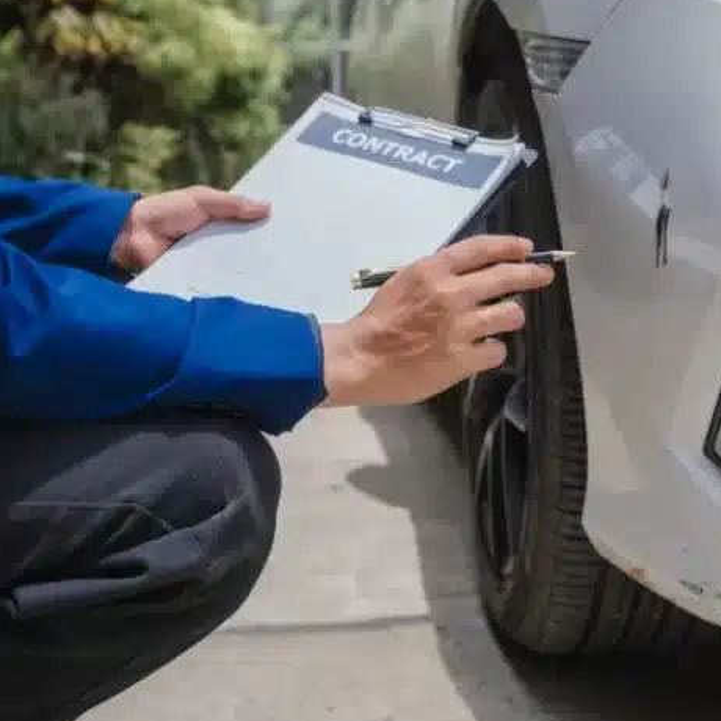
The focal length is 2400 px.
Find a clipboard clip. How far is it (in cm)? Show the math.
Pixel: (417, 127)
Edges: (356, 112), (475, 141)
Size in pixels = √((475 - 356)² + (141 - 112)²) = 122 px
True size ≈ 8.6 cm
Depth = focal length × true size / size in pixels = 2400 × 8.6 / 122 = 169.2 cm
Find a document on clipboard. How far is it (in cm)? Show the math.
Pixel: (339, 209)
Edges: (137, 289), (519, 141)
Size in pixels = √((519 - 137)² + (289 - 141)²) = 410 px
True size ≈ 27.6 cm
Depth = focal length × true size / size in pixels = 2400 × 27.6 / 410 = 161.6 cm
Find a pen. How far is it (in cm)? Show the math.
Pixel: (391, 271)
Edges: (351, 279), (577, 254)
Size in pixels = √((577 - 351)² + (279 - 254)²) = 227 px
True size ≈ 14.6 cm
Depth = focal length × true size / size in pixels = 2400 × 14.6 / 227 = 154.4 cm
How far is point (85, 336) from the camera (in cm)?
140.8
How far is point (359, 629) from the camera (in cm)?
199.0
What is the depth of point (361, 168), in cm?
166.5
